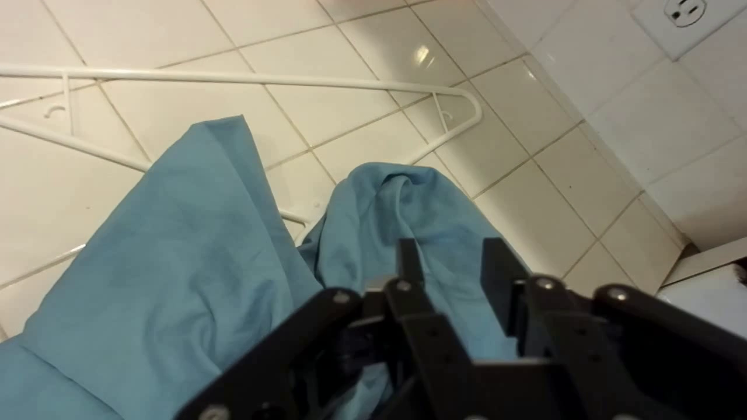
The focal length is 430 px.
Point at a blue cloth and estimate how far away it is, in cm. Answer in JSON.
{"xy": [190, 275], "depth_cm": 24.7}
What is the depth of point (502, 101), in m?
0.493
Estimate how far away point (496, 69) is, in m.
0.516
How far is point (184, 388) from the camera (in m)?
0.213
